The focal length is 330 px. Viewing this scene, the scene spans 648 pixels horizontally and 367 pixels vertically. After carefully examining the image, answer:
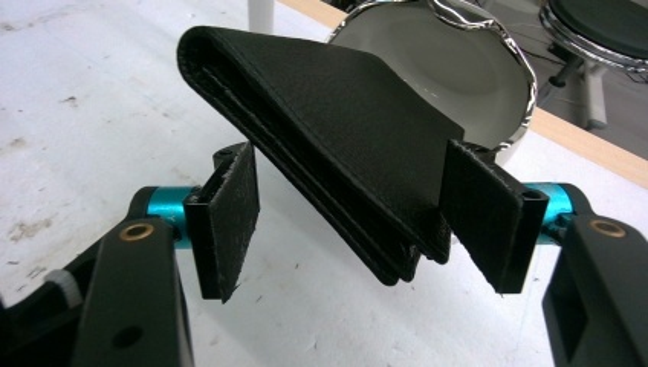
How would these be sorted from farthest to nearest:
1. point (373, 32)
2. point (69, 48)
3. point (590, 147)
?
1. point (590, 147)
2. point (69, 48)
3. point (373, 32)

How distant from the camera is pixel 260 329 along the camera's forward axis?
0.623 feet

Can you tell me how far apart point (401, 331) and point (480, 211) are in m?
0.141

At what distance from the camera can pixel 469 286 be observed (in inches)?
8.80

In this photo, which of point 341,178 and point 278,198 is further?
point 278,198

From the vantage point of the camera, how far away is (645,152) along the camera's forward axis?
1343mm

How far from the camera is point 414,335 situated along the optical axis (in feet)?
0.658

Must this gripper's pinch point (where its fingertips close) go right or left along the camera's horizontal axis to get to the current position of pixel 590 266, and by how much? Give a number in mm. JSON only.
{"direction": "right", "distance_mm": 40}

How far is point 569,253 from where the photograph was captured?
0.068 metres

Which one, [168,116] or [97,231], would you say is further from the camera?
[168,116]

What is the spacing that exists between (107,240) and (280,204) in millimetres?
175

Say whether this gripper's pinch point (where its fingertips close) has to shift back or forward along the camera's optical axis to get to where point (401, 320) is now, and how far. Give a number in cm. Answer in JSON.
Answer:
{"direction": "forward", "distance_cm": 9.2}

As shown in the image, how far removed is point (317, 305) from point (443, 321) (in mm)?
81

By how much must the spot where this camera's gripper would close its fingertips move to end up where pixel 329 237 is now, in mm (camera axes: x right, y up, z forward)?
(-5, -31, 116)

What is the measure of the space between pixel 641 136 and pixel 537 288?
1689 millimetres

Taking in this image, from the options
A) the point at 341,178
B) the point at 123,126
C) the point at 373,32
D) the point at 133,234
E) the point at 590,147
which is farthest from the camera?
the point at 590,147

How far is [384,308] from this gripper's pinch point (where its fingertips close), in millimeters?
123

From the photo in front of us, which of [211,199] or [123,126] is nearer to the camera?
[211,199]

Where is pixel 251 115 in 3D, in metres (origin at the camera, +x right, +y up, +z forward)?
(-0.020, 0.019, 0.093)

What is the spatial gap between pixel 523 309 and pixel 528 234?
18.3 cm

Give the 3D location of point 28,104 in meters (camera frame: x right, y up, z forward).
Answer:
(-0.229, 0.061, 0.256)

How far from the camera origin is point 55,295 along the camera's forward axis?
0.062 metres

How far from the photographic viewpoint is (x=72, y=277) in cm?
6.5

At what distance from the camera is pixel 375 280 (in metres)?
0.217

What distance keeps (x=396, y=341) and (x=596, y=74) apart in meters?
1.867

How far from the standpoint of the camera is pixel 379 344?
0.195 meters

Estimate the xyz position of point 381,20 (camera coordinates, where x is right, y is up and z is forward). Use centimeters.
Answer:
(3.8, 10.7, 21.8)
